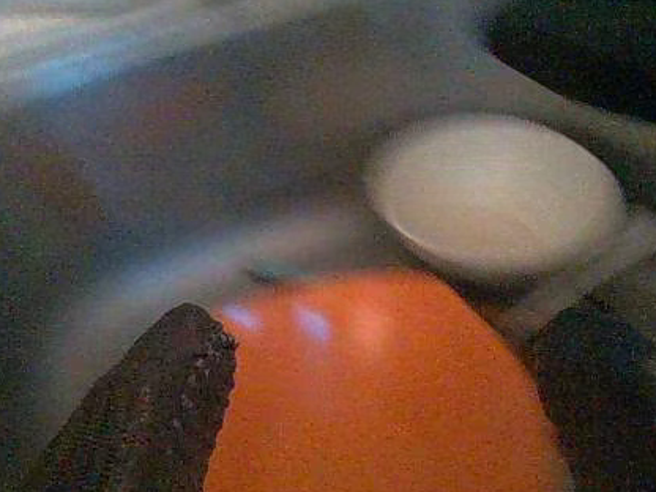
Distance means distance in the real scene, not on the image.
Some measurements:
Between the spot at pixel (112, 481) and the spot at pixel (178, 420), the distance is 1.4 centimetres.
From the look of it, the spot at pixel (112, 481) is 6.3 centimetres from the camera.
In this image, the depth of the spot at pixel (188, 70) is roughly 40.6 centimetres.
